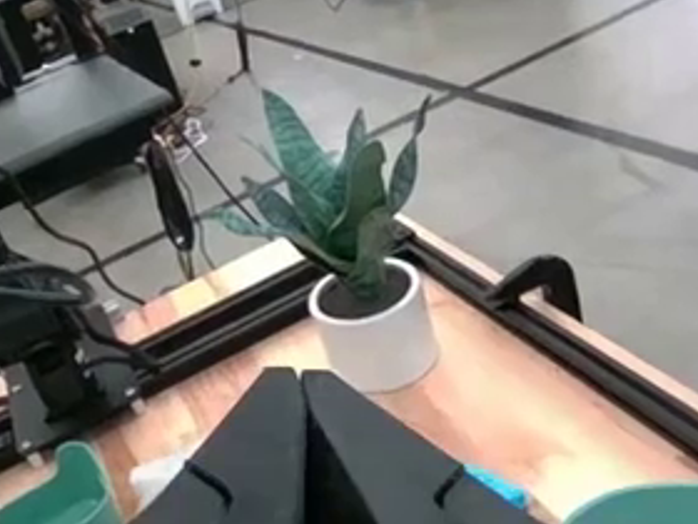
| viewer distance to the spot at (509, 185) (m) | 2.87 |
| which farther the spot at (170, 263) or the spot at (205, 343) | spot at (170, 263) |
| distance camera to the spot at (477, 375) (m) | 0.68 |
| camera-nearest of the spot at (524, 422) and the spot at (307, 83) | spot at (524, 422) |
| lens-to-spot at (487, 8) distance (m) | 4.55 |
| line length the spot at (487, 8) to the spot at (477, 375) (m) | 4.19 |
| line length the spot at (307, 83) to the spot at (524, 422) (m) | 3.98 |
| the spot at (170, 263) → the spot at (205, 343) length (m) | 2.16 |
